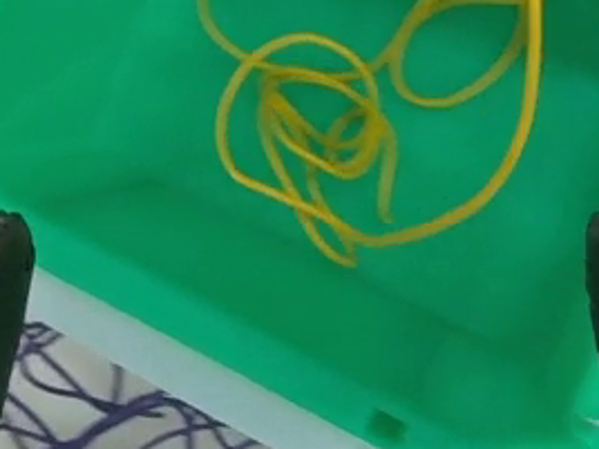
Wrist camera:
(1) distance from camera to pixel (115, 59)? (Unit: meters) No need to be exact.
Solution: Pixel (115, 59) sits about 0.27 m away.
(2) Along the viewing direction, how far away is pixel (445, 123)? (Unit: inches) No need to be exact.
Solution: Its depth is about 10 in.
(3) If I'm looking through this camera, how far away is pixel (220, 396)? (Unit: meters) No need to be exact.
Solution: Approximately 0.20 m.
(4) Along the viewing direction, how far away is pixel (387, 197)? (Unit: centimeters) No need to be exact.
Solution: Roughly 27 cm from the viewpoint.
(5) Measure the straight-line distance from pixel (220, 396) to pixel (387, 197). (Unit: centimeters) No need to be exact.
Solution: The distance is about 9 cm.
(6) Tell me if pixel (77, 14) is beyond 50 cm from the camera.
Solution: no
